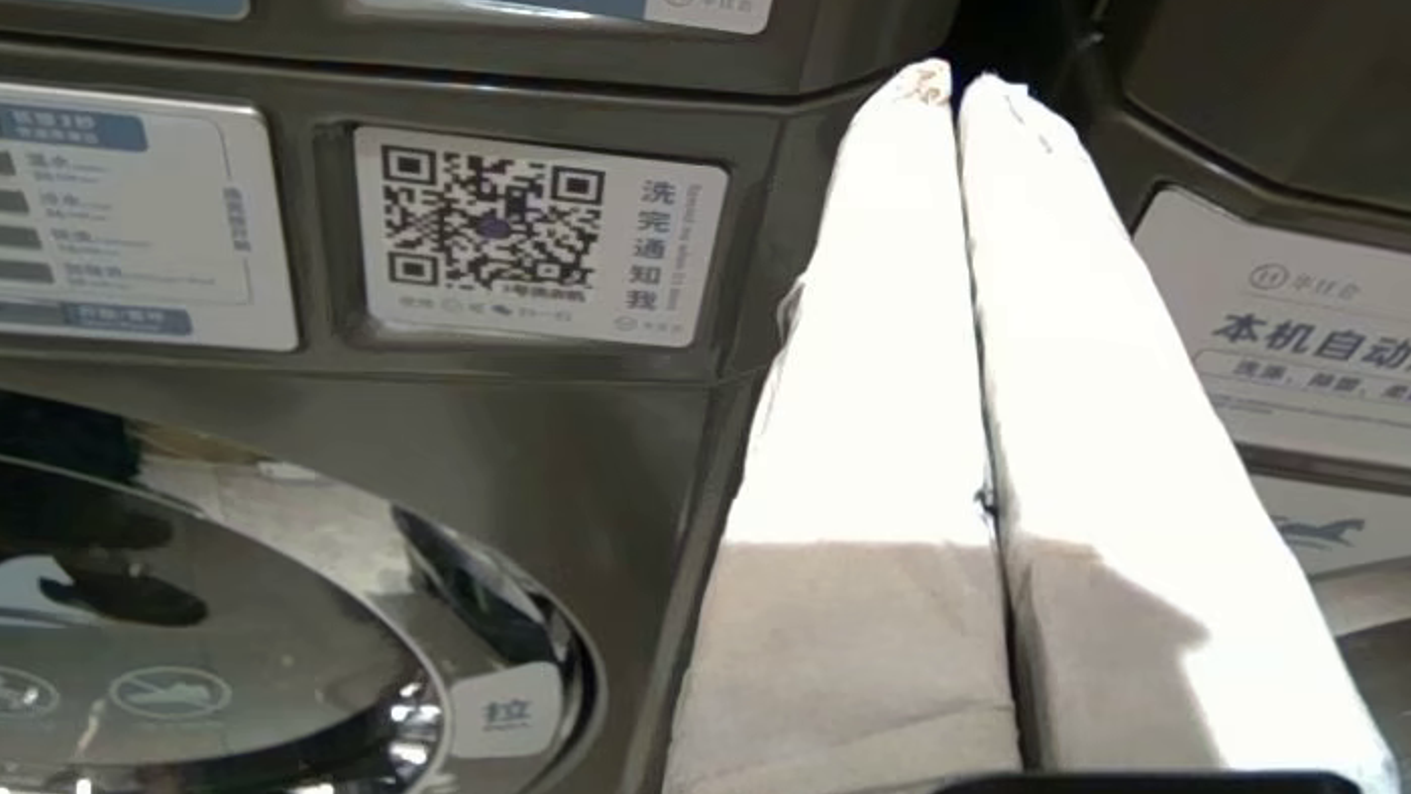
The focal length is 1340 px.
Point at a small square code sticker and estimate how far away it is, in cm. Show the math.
Position in the image: (531, 239)
Endpoints: (361, 225), (711, 257)
Apparent span = sqrt((711 - 361)**2 + (257 - 225)**2) = 351 px
Physical span ~ 9.8 cm
Distance = focal length * physical span / apparent span = 1340 * 9.8 / 351 = 37.4 cm
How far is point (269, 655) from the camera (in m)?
0.609
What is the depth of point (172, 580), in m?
0.555
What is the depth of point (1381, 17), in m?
0.315
